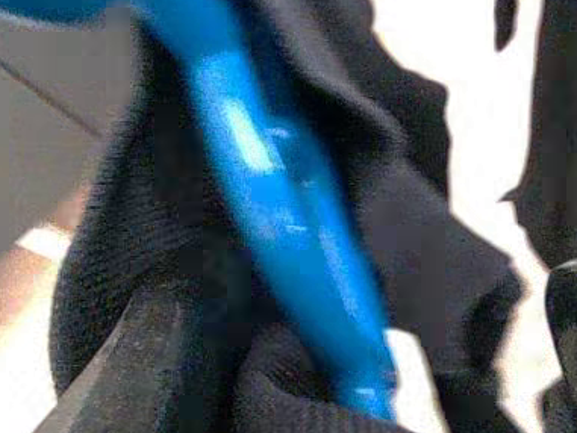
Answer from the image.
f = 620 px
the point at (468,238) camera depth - 16 centimeters
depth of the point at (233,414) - 8 centimeters
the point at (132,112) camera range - 10 centimeters
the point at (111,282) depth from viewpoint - 9 centimeters
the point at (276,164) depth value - 10 centimeters
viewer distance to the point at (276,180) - 9 centimeters
